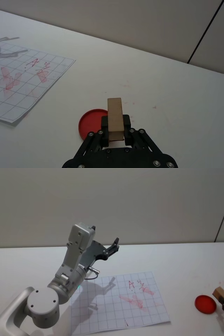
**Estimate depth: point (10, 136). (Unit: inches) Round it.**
Around 8 inches.

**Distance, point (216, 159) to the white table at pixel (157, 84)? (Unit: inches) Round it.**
Around 7 inches.

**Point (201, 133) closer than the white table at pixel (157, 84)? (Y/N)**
Y.

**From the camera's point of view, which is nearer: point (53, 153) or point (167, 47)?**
Point (53, 153).

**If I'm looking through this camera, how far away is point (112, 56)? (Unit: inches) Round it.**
Around 16 inches.

